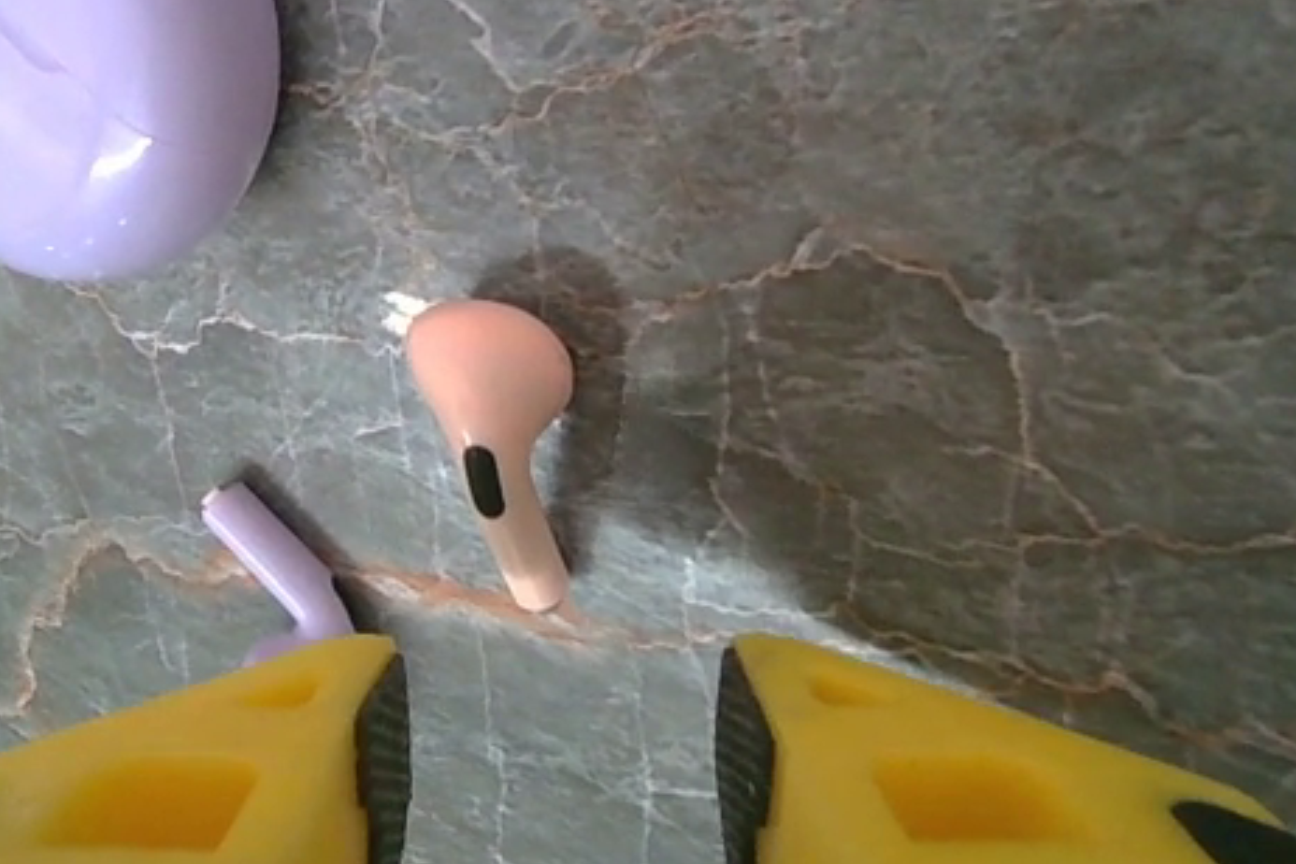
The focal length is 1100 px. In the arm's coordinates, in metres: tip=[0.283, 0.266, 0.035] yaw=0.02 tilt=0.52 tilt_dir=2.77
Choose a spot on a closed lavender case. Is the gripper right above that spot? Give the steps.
Closed lavender case: pixel (63, 21)
Spot straight below the gripper: (649, 582)
Offset right in the picture ≈ -0.049 m
Offset up in the picture ≈ 0.054 m
Picture right, in the arm's axes = (cos(yaw), sin(yaw)) = (cos(0.02), sin(0.02)) = (1.000, 0.020)
Picture up, in the arm's axes = (-sin(yaw), cos(yaw)) = (-0.020, 1.000)
Move = offset right × picture right + offset up × picture up = -0.049 × (1.000, 0.020) + 0.054 × (-0.020, 1.000) = (-0.050, 0.053) m
Goal = tip + move = (0.283, 0.266) + (-0.050, 0.053) = (0.233, 0.319) m
Length of the move = √((-0.050)² + 0.053²) = 0.073 m
Lined up (within 0.02 m)? 0.073 ≥ 0.02, so no
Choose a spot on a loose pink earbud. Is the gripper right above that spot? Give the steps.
Loose pink earbud: pixel (492, 408)
Spot straight below the gripper: (649, 582)
Offset right in the picture ≈ -0.011 m
Offset up in the picture ≈ 0.020 m
Picture right, in the arm's axes = (cos(yaw), sin(yaw)) = (cos(0.02), sin(0.02)) = (1.000, 0.020)
Picture up, in the arm's axes = (-sin(yaw), cos(yaw)) = (-0.020, 1.000)
Move = offset right × picture right + offset up × picture up = -0.011 × (1.000, 0.020) + 0.020 × (-0.020, 1.000) = (-0.011, 0.020) m
Goal = tip + move = (0.283, 0.266) + (-0.011, 0.020) = (0.272, 0.286) m
Length of the move = √((-0.011)² + 0.020²) = 0.023 m
Lined up (within 0.02 m)? 0.023 ≥ 0.02, so no
